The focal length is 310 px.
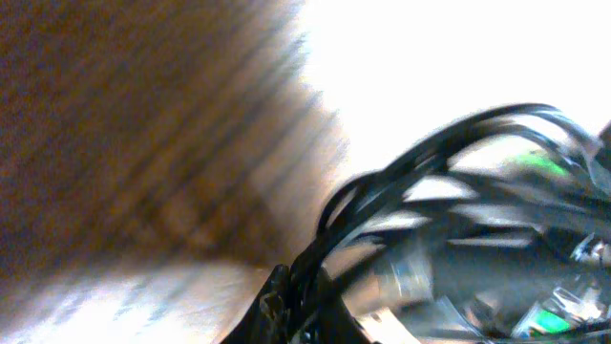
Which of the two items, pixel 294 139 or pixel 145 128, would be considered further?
pixel 294 139

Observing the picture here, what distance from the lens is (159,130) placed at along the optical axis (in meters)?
0.066

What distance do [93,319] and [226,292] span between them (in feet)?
0.110

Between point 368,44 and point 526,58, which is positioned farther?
point 526,58

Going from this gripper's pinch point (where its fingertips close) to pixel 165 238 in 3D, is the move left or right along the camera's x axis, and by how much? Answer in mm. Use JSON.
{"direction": "left", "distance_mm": 33}

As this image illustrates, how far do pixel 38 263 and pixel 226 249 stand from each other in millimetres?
41

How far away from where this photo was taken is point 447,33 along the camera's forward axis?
114mm

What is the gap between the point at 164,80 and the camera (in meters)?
0.064

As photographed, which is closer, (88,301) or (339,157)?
(88,301)

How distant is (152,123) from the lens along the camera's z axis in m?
0.065

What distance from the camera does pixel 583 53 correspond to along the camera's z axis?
0.208 m

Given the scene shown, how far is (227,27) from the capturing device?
0.068 meters

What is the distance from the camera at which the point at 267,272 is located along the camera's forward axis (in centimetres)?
10.0

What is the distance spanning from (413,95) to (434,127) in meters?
0.024

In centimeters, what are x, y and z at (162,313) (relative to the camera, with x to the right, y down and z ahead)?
(-3.8, 3.8, 8.2)

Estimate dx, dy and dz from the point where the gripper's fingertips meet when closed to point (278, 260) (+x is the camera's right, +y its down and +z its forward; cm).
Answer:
(-0.8, -0.5, 0.6)

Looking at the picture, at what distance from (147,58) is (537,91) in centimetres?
21.0

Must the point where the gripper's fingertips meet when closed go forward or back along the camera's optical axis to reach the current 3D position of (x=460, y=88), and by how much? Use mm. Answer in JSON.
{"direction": "forward", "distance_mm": 37}

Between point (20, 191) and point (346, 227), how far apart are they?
8.7 cm

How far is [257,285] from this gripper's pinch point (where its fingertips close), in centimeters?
1.5

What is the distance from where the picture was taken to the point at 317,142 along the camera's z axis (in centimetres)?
9.4

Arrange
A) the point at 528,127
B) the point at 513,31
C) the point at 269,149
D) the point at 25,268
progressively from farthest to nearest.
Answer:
the point at 528,127 → the point at 513,31 → the point at 269,149 → the point at 25,268

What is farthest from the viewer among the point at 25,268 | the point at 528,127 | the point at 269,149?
the point at 528,127

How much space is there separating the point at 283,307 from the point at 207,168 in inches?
1.45

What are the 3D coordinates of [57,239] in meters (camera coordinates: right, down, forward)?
(-0.050, 0.013, 0.062)

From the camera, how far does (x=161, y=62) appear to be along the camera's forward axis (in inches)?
2.45

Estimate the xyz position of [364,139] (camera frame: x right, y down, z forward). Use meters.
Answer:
(0.020, -0.011, 0.106)
